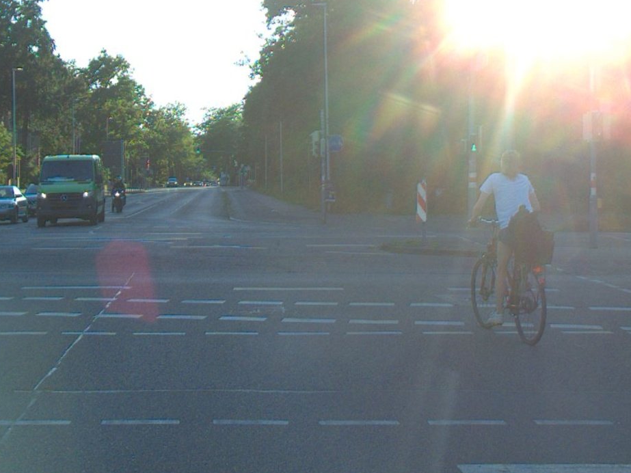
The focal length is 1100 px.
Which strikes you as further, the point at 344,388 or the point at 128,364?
the point at 128,364

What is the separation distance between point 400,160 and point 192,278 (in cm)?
2884

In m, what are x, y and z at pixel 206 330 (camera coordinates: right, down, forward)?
(-1.12, 0.91, 11.28)

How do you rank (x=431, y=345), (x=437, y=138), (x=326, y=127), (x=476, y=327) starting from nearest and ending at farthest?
(x=431, y=345), (x=476, y=327), (x=437, y=138), (x=326, y=127)

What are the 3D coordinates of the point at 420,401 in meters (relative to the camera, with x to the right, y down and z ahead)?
(0.73, 1.09, 7.76)

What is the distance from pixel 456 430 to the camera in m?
6.99

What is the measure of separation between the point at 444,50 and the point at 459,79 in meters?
1.20

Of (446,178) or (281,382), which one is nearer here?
(281,382)

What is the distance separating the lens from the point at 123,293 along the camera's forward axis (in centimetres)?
1468

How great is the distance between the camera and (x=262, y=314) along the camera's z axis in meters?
12.5

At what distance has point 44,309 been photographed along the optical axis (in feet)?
42.3

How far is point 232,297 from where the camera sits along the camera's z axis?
1424 cm

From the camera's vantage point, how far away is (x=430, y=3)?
41955mm

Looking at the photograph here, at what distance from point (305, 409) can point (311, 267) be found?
11.3 metres

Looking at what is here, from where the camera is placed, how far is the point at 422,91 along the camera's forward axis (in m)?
44.7

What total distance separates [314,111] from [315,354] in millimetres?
44506

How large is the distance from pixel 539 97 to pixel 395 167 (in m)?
7.28

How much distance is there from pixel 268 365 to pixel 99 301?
5195mm

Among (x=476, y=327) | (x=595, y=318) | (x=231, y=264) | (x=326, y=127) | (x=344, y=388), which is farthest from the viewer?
(x=326, y=127)

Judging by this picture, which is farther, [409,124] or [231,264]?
[409,124]

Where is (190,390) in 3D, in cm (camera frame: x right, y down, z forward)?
(-92, 107, 809)

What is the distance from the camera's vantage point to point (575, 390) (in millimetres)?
8215

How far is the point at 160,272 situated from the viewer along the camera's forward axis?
18.1m
